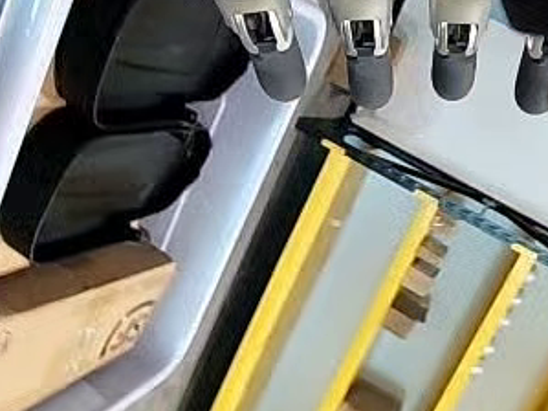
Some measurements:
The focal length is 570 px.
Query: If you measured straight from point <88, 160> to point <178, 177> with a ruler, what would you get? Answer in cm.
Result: My estimate is 14.0 centimetres.
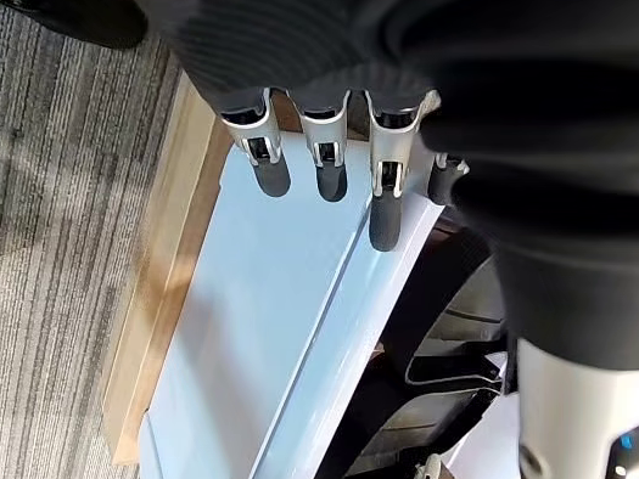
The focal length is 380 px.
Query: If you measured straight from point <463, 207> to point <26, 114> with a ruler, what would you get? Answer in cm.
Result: My estimate is 63.0 centimetres.
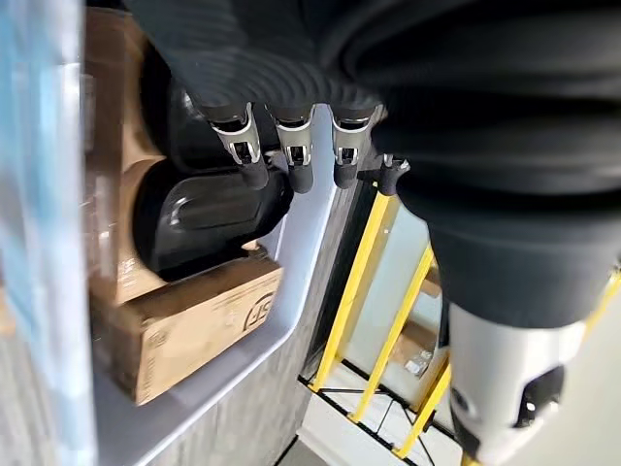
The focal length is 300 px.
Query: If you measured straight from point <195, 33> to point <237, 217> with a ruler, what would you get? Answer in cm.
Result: My estimate is 35.9 centimetres.
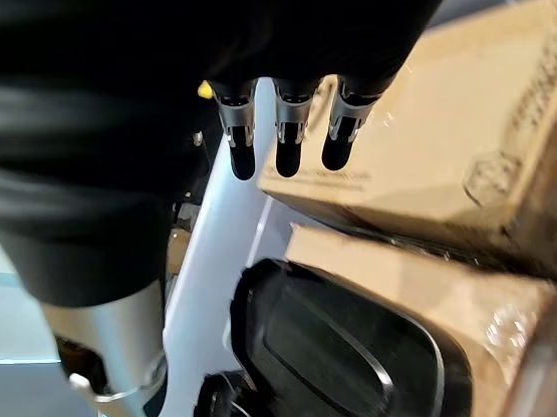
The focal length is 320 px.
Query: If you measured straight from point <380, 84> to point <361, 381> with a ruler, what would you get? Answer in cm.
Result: My estimate is 20.9 centimetres.
